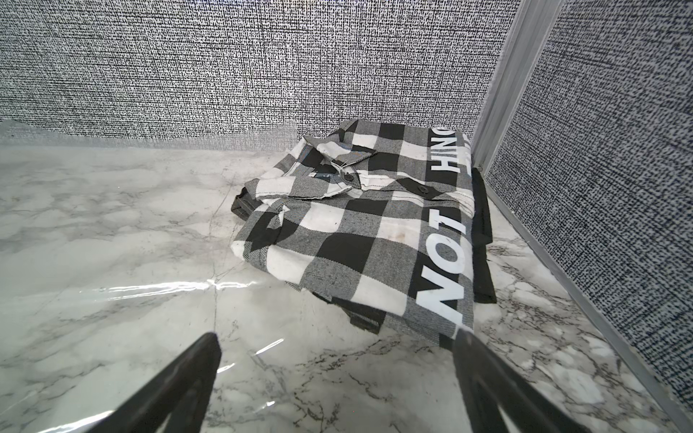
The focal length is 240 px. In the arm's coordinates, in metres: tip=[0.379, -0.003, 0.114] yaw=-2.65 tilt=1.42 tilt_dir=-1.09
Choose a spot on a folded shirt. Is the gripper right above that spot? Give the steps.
Folded shirt: pixel (367, 224)
Spot straight below the gripper: below the image
Gap right in the image ~ 0.028 m
Gap up in the image ~ 0.130 m
Image right, in the arm's axes = (cos(yaw), sin(yaw)) = (cos(-2.65), sin(-2.65)) = (-0.882, -0.472)
Image up, in the arm's axes = (-sin(yaw), cos(yaw)) = (0.472, -0.882)
Move = gap right * image right + gap up * image up = 0.028 * (-0.882, -0.472) + 0.130 * (0.472, -0.882) = (0.037, -0.128) m
Target = tip + move = (0.379, -0.003) + (0.037, -0.128) = (0.416, -0.131) m
Distance to move = sqrt(0.037**2 + (-0.128)**2) = 0.133 m
Lined up (within 0.02 m)? 0.133 >= 0.02, so no
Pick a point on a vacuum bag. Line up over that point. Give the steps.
Vacuum bag: pixel (112, 285)
Spot straight below the gripper: below the image
Gap right in the image ~ -0.214 m
Gap up in the image ~ 0.101 m
Image right, in the arm's axes = (cos(yaw), sin(yaw)) = (cos(-2.65), sin(-2.65)) = (-0.882, -0.472)
Image up, in the arm's axes = (-sin(yaw), cos(yaw)) = (0.472, -0.882)
Move = gap right * image right + gap up * image up = -0.214 * (-0.882, -0.472) + 0.101 * (0.472, -0.882) = (0.236, 0.012) m
Target = tip + move = (0.379, -0.003) + (0.236, 0.012) = (0.615, 0.009) m
Distance to move = sqrt(0.236**2 + 0.012**2) = 0.236 m
Lined up to begin with (within 0.02 m)? 0.236 >= 0.02, so no
